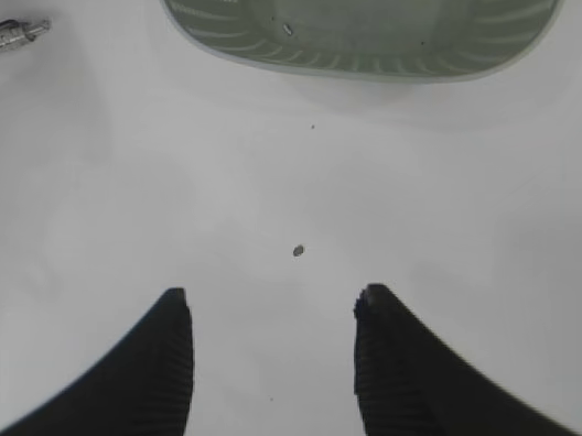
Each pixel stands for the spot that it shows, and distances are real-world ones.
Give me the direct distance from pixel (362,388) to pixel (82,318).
26.5 cm
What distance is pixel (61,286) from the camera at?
33.4 cm
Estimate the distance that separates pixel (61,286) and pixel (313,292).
15.6 cm
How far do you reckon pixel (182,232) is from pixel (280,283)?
6.5 cm
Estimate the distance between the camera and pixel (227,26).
24.7 cm
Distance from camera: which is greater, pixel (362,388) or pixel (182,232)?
pixel (182,232)
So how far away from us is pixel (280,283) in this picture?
31.5 cm
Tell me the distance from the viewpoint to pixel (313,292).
31.3 cm
